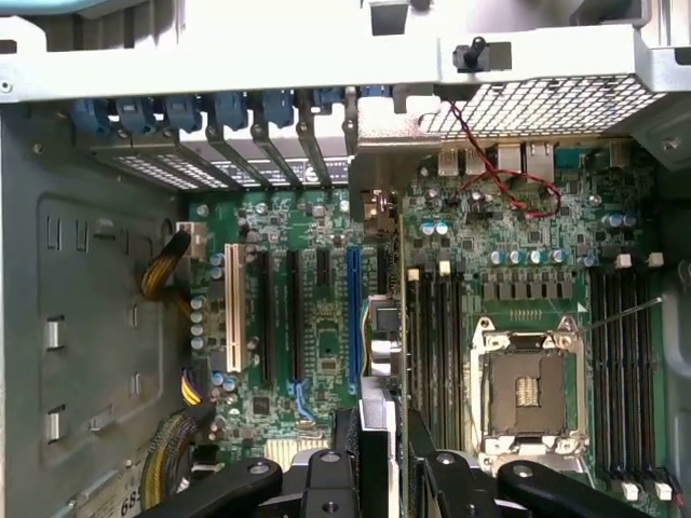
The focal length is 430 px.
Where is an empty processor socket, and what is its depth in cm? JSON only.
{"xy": [523, 389], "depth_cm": 28.7}
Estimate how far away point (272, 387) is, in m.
0.296
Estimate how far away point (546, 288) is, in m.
0.282
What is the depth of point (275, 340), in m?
0.297
